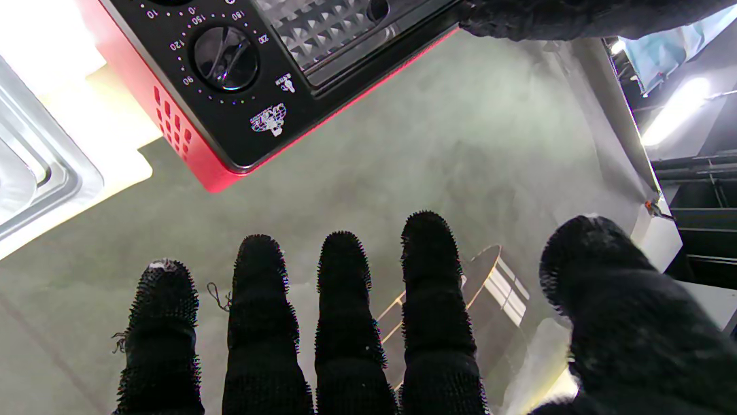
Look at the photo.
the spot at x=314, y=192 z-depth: 681 millimetres
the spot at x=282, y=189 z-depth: 647 millimetres
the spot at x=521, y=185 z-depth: 993 millimetres
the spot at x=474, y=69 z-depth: 913 millimetres
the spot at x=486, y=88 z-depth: 938 millimetres
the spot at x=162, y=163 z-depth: 541 millimetres
